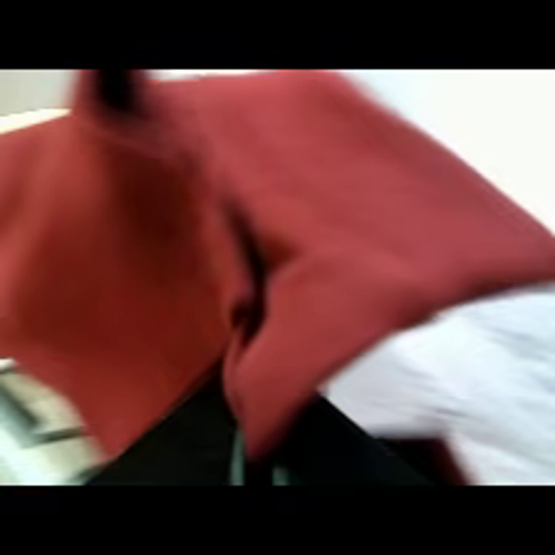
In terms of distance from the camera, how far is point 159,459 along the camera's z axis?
0.340 feet

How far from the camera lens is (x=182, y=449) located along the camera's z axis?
107 millimetres

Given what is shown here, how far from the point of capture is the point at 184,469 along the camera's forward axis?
101 millimetres

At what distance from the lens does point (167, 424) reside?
0.116 metres

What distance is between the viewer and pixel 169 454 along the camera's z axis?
0.347 feet

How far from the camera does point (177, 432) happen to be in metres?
0.113
